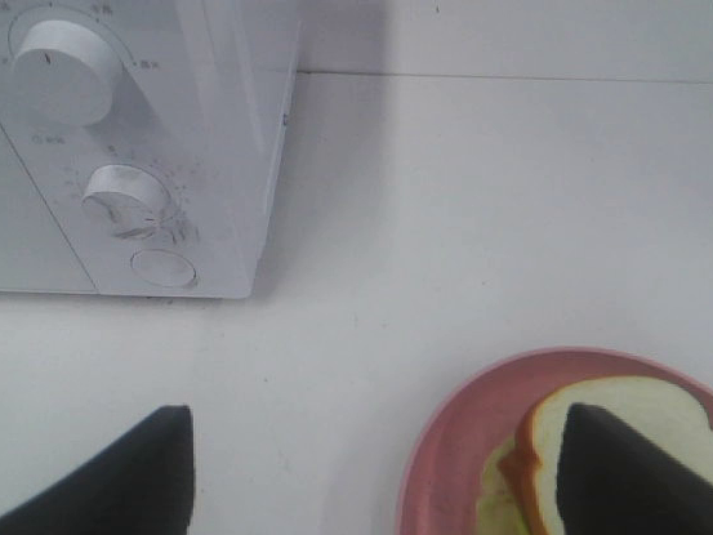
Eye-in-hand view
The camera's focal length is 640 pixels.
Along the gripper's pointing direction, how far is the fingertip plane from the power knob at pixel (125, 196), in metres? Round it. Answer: 0.20 m
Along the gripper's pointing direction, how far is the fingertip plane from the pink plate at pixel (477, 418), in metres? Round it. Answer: 0.20 m
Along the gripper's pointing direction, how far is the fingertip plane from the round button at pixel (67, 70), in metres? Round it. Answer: 0.16 m
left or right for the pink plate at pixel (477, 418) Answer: Right
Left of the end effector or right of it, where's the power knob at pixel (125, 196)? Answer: Left
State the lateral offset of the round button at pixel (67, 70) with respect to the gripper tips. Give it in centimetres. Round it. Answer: 11 cm to the left
